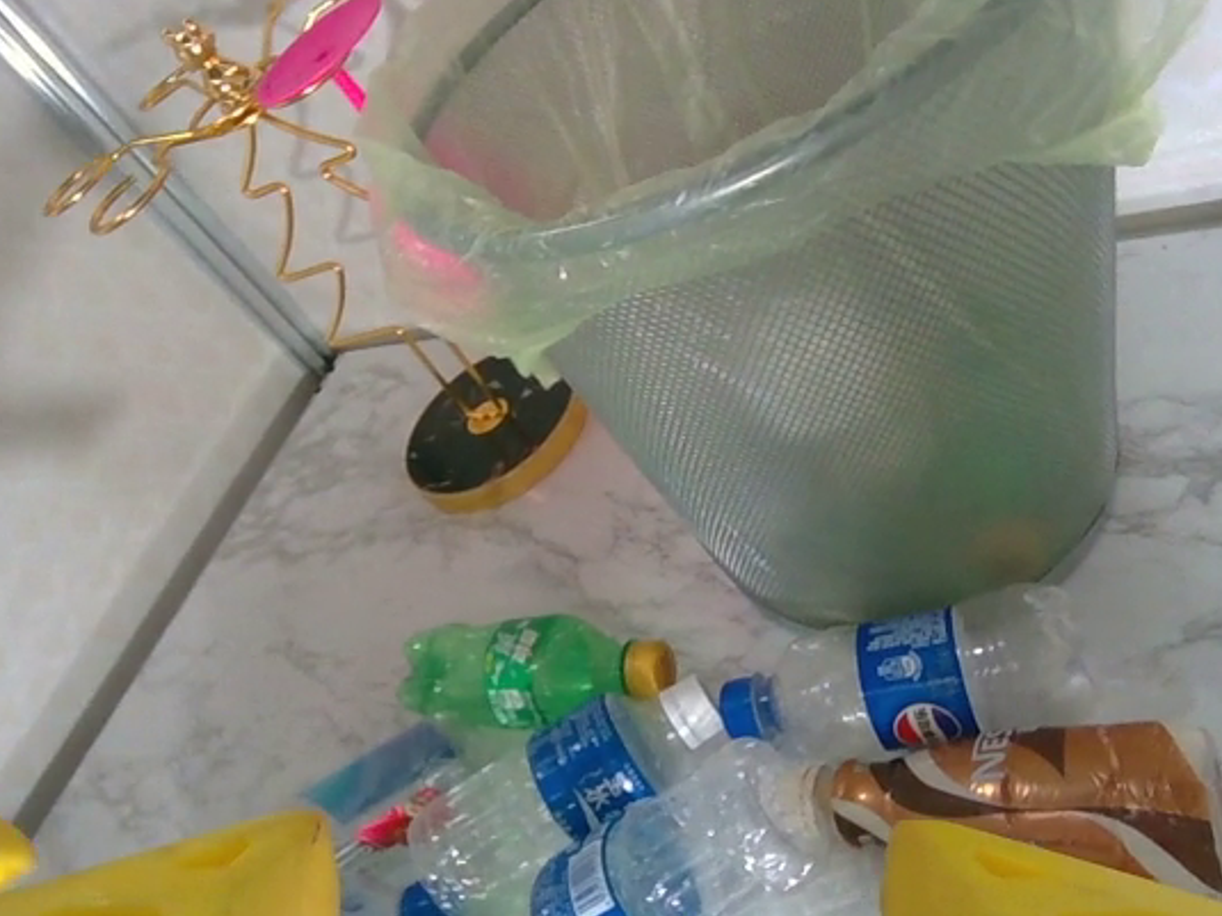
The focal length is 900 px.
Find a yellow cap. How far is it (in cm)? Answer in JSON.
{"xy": [647, 668], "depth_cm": 45.1}
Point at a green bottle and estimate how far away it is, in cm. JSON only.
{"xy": [517, 675], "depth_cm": 46.7}
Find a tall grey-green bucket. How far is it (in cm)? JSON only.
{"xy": [871, 407], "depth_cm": 30.5}
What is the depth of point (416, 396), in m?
0.797
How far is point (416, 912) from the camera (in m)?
0.430
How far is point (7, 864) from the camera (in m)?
0.293
